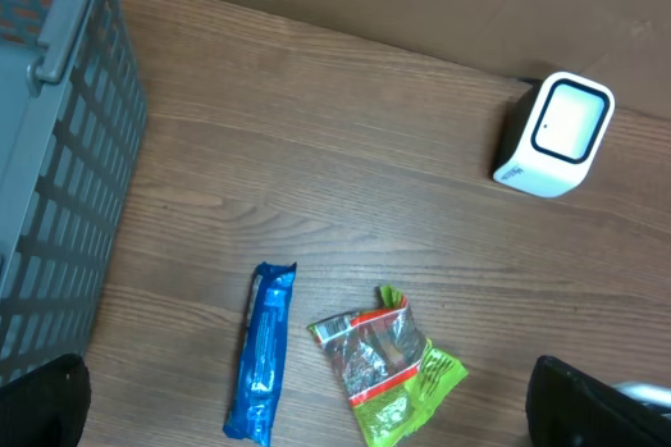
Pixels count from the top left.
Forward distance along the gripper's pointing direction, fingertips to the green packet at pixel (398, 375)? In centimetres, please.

25.3 cm

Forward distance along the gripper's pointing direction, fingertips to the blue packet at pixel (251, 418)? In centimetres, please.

21.9 cm

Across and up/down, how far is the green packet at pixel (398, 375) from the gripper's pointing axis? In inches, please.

right: 4.0 in, down: 10.0 in

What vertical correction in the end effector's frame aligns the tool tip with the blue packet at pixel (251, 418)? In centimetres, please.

down: 27.8 cm

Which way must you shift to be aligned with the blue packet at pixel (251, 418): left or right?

left

